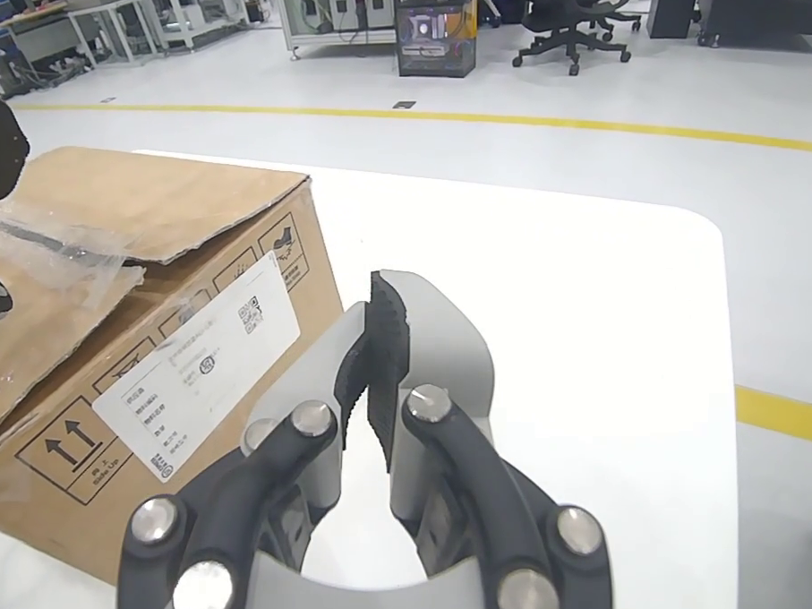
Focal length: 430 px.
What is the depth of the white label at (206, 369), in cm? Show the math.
Physical size ≈ 12.7 cm
Endpoints: (126, 444), (288, 295)
Apparent size = sqrt((288 - 126)^2 + (444 - 295)^2) = 220 px
Distance = focal length * physical size / apparent size = 430 * 12.7 / 220 = 24.8 cm
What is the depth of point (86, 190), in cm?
29.7
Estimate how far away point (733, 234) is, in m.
1.342
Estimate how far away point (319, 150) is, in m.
2.179
